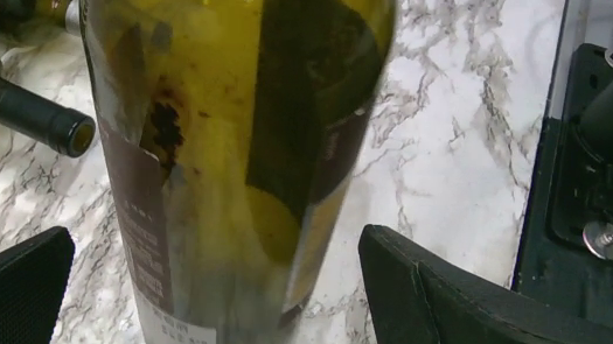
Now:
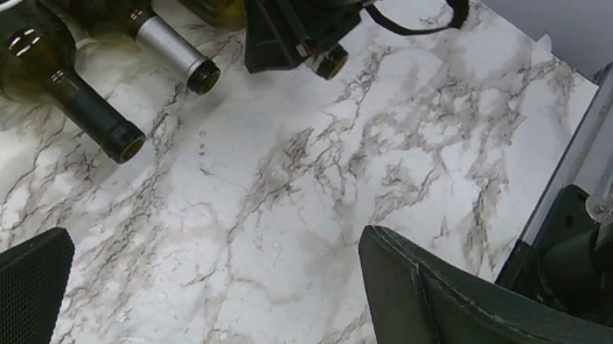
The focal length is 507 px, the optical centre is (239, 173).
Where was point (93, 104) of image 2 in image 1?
[23, 100]
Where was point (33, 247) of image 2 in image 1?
on the gripper
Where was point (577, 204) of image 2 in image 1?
[596, 61]
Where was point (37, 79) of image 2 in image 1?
out of view
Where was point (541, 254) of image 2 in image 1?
[575, 123]
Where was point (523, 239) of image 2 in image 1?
[550, 115]
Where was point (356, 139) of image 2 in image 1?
hidden
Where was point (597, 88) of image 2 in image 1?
out of view
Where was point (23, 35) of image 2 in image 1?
out of view
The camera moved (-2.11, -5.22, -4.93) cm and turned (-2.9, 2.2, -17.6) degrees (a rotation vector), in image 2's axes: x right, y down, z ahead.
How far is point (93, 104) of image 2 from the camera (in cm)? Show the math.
Match in image 1: (23, 100)
Lens distortion: small
With the camera's turn undone = (23, 100) rotated by (2.9, -2.2, 17.6) degrees = (34, 6)
Shift in y = 6 - 104 = -98 px
Pixels from centre = 6 - 173 = -167 px
Depth = (focal length * move down - pixels from centre * move ahead) / shift = (507 * (-5.22) - (-167) * (-4.93)) / (-98) = (-2646.54 - 823.31) / (-98) = -3469.85 / (-98) = 35.4 cm
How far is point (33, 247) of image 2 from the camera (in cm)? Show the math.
Match in image 1: it moves with the camera, so can't triangulate
Depth by eye ~ 12.1 cm
